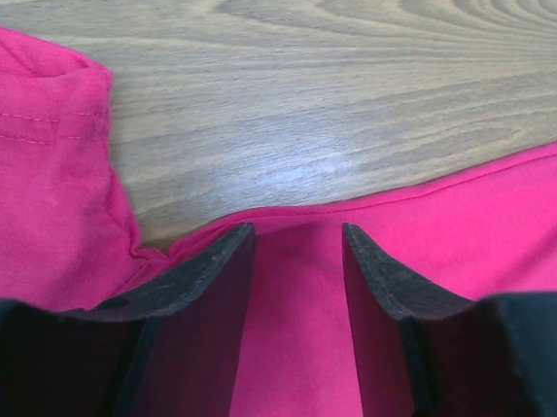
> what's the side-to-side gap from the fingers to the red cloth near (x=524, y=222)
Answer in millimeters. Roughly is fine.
That's 131 millimeters to the right.
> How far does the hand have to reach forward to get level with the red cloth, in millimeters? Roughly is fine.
43 millimeters from the fingertips.
